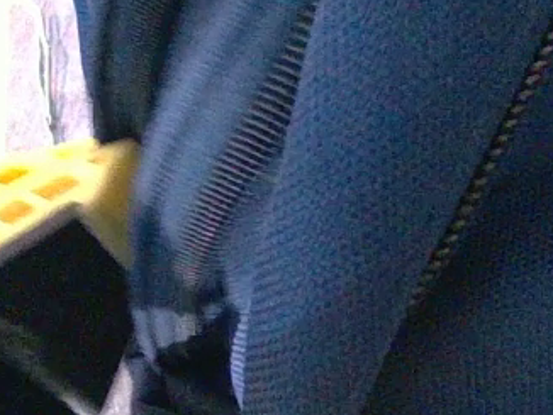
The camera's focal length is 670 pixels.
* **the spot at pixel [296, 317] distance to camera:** 67 millimetres.
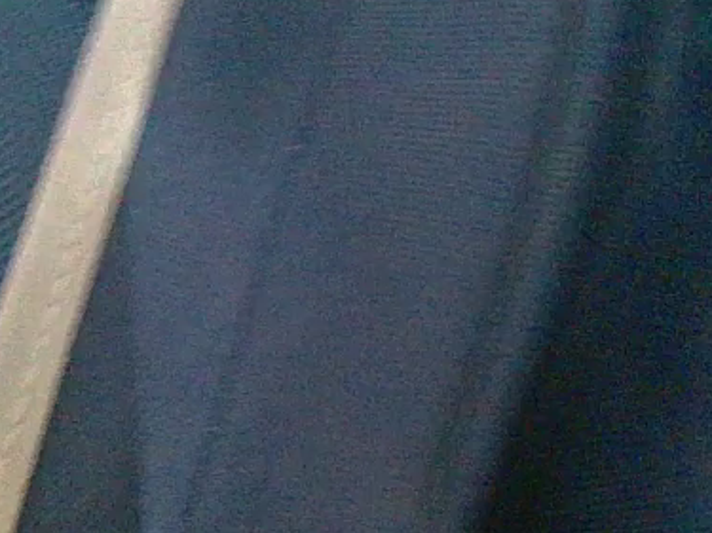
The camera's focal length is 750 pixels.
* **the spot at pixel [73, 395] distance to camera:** 100 millimetres.
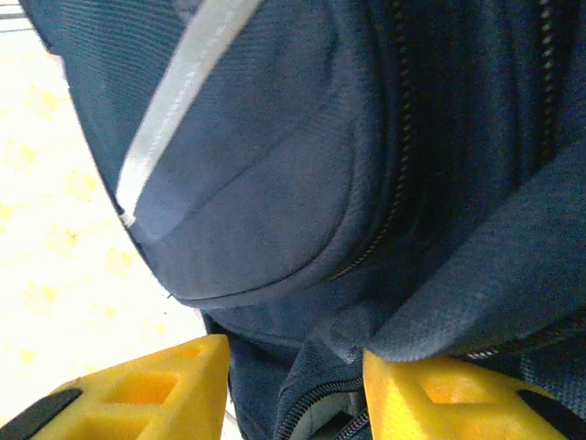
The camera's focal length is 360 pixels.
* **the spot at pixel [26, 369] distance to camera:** 536 millimetres.
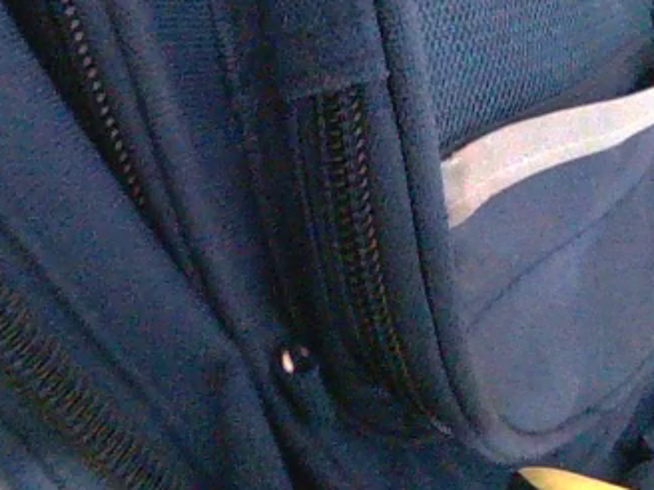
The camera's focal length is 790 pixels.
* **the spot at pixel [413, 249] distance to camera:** 105 millimetres.
